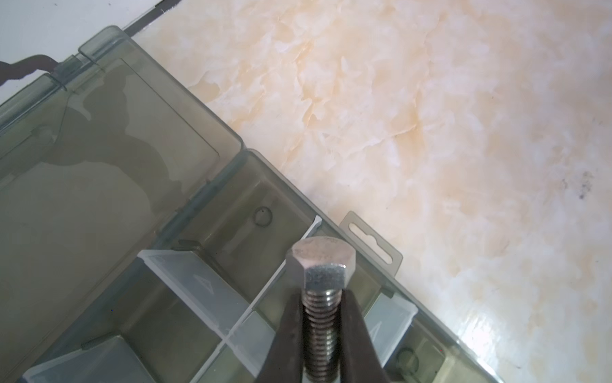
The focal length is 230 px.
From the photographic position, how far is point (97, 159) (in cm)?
20.3

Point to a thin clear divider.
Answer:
[267,286]

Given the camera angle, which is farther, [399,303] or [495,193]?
[495,193]

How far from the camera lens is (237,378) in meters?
0.162

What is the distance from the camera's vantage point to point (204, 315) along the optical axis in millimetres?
119

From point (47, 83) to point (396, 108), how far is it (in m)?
0.324

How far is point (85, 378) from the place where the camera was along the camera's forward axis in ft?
0.441

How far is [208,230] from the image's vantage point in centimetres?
17.9

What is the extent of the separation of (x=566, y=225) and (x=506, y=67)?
14.6 cm

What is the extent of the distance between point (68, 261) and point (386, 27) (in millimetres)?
340

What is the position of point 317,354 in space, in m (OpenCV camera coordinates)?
(0.004, 0.053, 0.083)

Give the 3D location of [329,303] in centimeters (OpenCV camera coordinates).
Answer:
(0.9, 3.7, 8.3)

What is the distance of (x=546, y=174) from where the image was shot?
18.6 cm

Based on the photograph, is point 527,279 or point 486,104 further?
point 486,104

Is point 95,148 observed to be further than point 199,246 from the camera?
Yes

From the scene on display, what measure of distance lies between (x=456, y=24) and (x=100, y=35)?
0.353 m

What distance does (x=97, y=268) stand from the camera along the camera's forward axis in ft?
0.603

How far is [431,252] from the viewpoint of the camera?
177 millimetres
